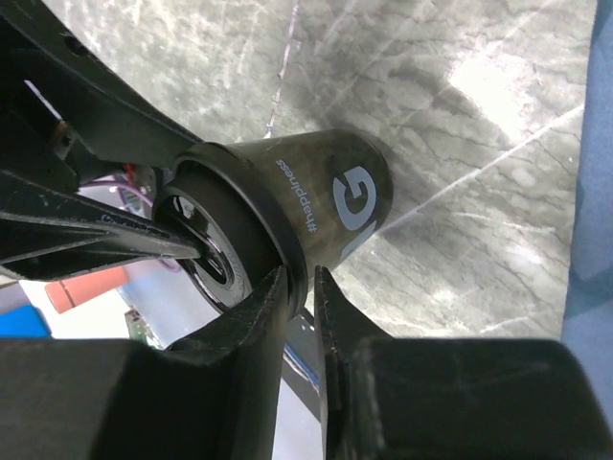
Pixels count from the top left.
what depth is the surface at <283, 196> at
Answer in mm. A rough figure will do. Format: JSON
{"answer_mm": 151}
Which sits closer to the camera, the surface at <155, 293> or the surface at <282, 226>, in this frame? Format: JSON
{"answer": "surface at <282, 226>"}
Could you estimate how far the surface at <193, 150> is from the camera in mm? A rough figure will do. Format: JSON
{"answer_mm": 155}
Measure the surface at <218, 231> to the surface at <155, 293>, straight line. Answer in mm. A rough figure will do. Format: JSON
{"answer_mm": 582}
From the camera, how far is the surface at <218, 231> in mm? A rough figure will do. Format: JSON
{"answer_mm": 145}
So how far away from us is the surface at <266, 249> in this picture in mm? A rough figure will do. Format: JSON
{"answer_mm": 148}
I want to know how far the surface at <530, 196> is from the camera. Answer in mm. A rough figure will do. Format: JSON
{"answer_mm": 165}
